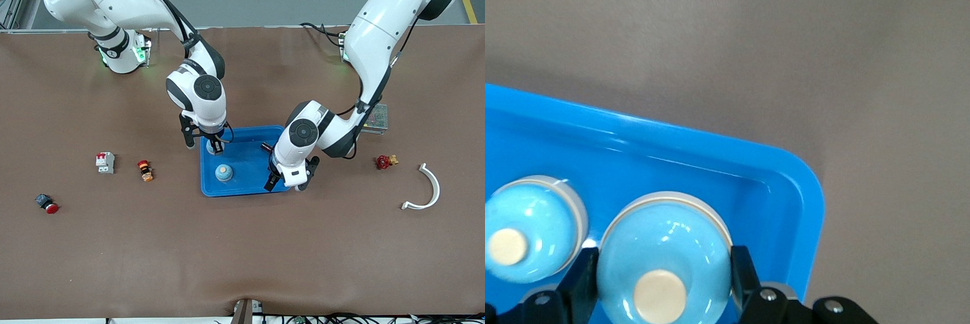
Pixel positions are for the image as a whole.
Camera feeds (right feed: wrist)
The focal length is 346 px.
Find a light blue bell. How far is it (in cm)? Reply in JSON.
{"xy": [662, 267], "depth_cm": 12.6}
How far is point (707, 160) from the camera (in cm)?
20.6
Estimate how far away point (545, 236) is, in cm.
19.2
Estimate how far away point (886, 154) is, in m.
0.235
